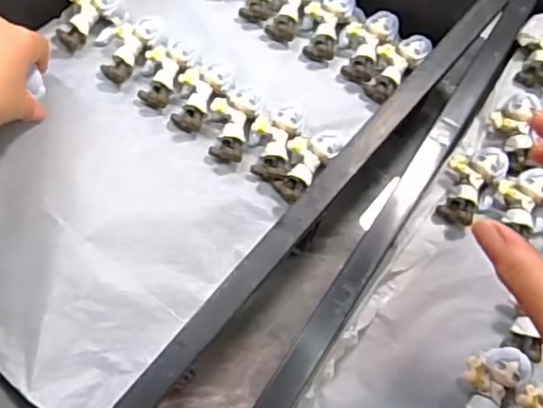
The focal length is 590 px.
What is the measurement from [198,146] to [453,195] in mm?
192

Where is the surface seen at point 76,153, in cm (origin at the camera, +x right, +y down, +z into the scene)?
(-14.4, -3.6, 42.8)

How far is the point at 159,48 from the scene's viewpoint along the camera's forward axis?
1.508 ft

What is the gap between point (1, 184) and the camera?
16.25 inches

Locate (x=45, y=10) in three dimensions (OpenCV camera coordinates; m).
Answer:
(-0.178, -0.150, 0.459)

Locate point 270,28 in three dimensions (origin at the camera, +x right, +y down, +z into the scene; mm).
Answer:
(-2, -145, 493)

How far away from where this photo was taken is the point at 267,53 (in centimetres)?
49.0

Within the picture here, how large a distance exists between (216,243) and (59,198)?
0.377ft

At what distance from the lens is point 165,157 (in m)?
0.438

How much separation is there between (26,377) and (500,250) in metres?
0.287

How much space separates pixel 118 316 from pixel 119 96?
17.5 cm

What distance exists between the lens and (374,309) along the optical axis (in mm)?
410

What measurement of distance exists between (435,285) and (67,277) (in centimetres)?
25.5

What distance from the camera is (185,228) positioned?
0.417 metres

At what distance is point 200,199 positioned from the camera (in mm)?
427

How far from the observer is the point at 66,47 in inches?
18.64

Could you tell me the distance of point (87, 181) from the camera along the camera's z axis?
417mm

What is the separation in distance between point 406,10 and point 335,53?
0.228ft
